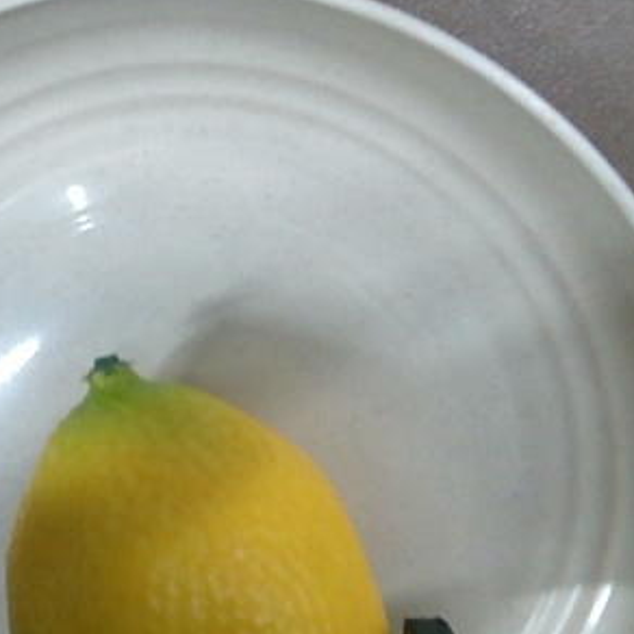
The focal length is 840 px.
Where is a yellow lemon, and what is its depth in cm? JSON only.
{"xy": [198, 609], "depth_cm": 12.4}
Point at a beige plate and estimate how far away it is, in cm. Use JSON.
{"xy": [383, 235], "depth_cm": 15.9}
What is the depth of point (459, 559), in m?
0.169
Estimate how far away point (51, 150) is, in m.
0.164
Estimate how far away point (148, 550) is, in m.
0.127
